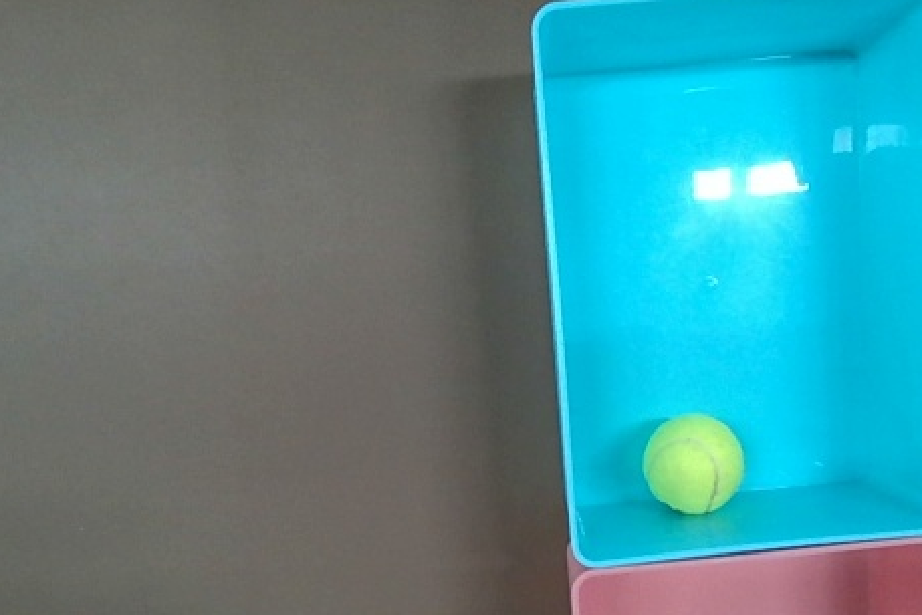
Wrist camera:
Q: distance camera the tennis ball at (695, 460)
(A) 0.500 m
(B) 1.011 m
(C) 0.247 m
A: (A) 0.500 m
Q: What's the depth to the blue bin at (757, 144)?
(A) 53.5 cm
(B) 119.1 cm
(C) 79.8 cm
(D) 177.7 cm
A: (A) 53.5 cm
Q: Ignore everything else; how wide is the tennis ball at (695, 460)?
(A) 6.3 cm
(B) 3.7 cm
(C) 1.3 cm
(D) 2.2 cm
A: (A) 6.3 cm
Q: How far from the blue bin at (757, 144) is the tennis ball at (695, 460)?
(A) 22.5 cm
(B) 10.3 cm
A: (A) 22.5 cm
